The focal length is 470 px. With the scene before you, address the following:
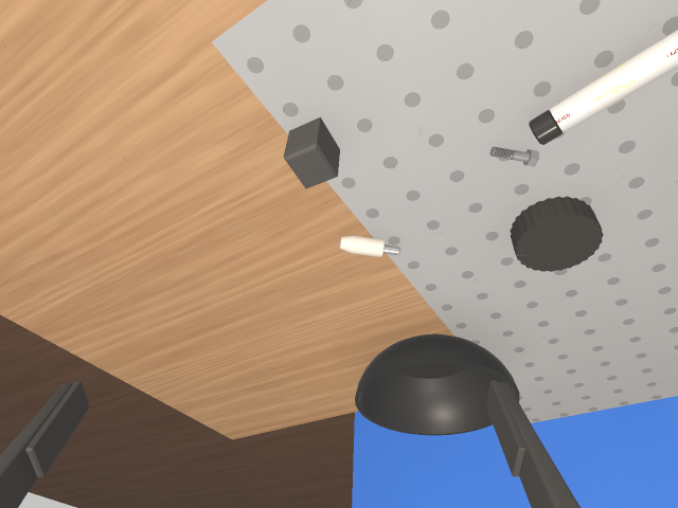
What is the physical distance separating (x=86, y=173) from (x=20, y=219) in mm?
70

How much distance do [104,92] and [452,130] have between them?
173mm

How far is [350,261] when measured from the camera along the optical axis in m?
0.31

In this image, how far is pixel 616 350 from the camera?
0.37 m

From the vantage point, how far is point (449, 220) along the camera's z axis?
28.1 centimetres

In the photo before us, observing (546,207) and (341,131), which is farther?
(546,207)

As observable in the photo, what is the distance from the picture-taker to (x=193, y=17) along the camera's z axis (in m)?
0.20

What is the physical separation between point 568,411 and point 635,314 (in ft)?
0.51

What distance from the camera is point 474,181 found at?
259 mm

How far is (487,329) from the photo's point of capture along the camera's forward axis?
360mm

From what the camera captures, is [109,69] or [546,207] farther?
[546,207]

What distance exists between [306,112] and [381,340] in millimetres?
207

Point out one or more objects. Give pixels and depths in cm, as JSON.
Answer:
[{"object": "plug", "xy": [367, 247], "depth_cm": 28.7}, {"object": "bowl", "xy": [430, 385], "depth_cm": 41.1}, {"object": "cap", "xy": [555, 234], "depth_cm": 26.5}, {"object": "marker", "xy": [607, 90], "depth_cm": 20.5}, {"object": "bolt", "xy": [516, 156], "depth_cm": 23.9}, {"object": "block", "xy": [313, 153], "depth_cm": 22.1}]

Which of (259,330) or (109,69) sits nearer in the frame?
(109,69)

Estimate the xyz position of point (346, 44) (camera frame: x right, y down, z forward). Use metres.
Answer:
(0.004, -0.092, 0.209)

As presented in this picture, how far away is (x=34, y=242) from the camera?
0.32 m

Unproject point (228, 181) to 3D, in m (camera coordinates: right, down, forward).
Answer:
(-0.063, -0.041, 0.268)

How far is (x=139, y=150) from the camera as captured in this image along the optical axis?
25.6 cm
